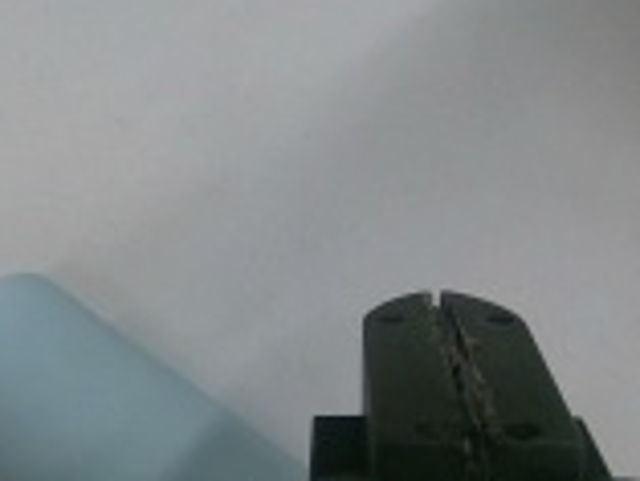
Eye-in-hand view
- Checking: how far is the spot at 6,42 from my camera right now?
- 19.9 cm
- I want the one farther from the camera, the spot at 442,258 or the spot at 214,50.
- The spot at 214,50
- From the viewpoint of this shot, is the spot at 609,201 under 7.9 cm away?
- No
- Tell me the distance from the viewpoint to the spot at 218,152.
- 18.1 cm
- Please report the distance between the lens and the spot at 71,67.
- 19.5 cm
